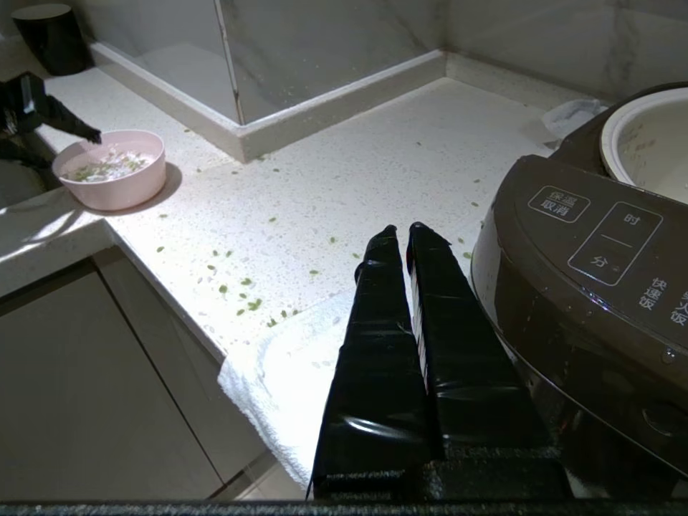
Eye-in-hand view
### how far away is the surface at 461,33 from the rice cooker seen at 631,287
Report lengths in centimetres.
Roughly 71 centimeters.

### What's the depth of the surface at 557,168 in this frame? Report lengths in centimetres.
Roughly 22 centimeters.

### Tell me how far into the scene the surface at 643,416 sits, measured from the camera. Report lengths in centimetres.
Roughly 16 centimeters.

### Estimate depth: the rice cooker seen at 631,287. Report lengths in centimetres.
Roughly 17 centimeters.

